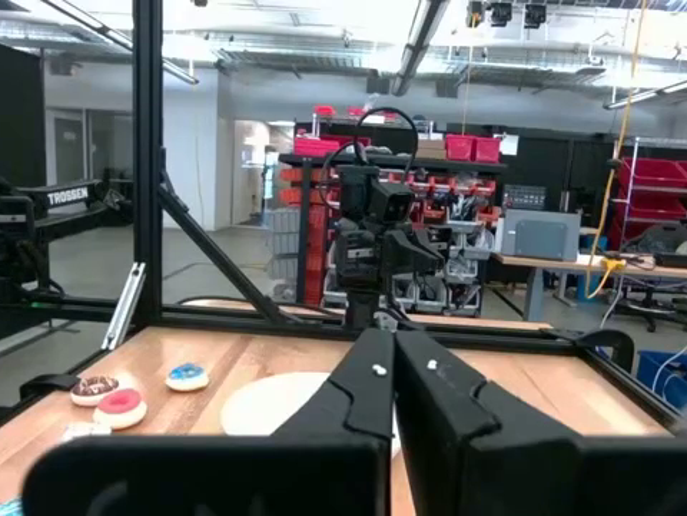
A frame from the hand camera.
Q1. Distance of the spot at pixel (428, 155) from the lens? Reply in plain English.
A1. From where the picture was taken, the spot at pixel (428, 155) is about 2.13 meters away.

Q2. So is the spot at pixel (311, 413) further from the camera than 0.14 meters, would you say?
A2. no

Q3. Kindly provide the distance between the spot at pixel (603, 37) and the spot at pixel (425, 88). Reply in plain English.
A3. The spot at pixel (425, 88) lies at a distance from the spot at pixel (603, 37) of about 1.59 meters.

Q4. Kindly provide the distance between the spot at pixel (558, 238) and the spot at pixel (294, 283). Reply in plain English.
A4. Taking depth into account, the spot at pixel (558, 238) and the spot at pixel (294, 283) are 1.45 meters apart.

Q5. From the camera's point of view, is the spot at pixel (558, 238) or the spot at pixel (425, 88) farther away? Reply in plain English.
A5. Between the spot at pixel (425, 88) and the spot at pixel (558, 238), the one lying at greater depth is the spot at pixel (425, 88).

